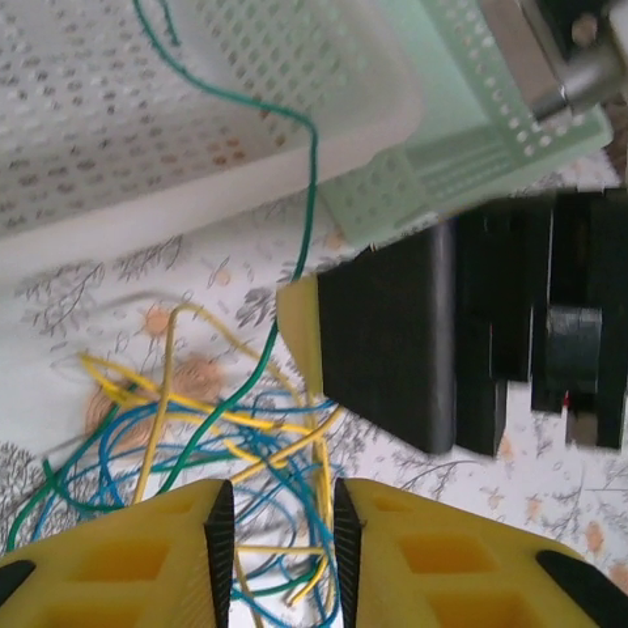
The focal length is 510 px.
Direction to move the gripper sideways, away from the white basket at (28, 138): right.
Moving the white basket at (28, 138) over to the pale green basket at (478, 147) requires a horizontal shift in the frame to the right.
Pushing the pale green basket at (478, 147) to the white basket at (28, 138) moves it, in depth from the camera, closer
